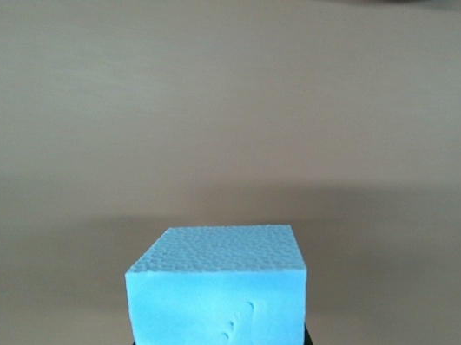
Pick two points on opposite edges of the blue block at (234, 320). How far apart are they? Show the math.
Real span ~ 6.0 cm
Opposite edges: (131, 320), (304, 320)
Span in the image = 304 - 131 = 173 px
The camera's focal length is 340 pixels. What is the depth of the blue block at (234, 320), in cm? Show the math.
Distance = focal length * real span / span in the image = 340 * 6.0 / 173 = 11.8 cm
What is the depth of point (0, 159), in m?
0.240
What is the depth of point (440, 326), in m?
0.289
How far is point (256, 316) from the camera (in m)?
0.114
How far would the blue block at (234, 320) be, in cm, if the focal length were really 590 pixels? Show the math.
Distance = focal length * real span / span in the image = 590 * 6.0 / 173 = 20.5 cm
